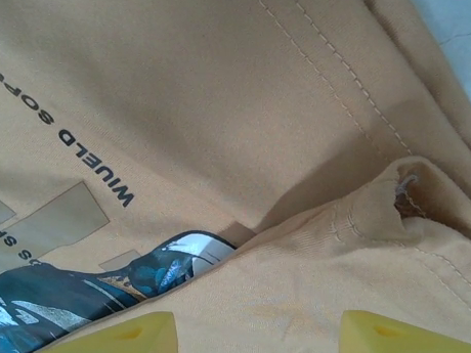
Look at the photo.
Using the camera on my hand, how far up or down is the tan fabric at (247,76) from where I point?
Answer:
The up/down offset of the tan fabric at (247,76) from the tool axis, in the end effector's frame, is 51mm up.
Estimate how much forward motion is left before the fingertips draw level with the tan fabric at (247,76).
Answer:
The approach depth from the fingertips to the tan fabric at (247,76) is about 36mm.
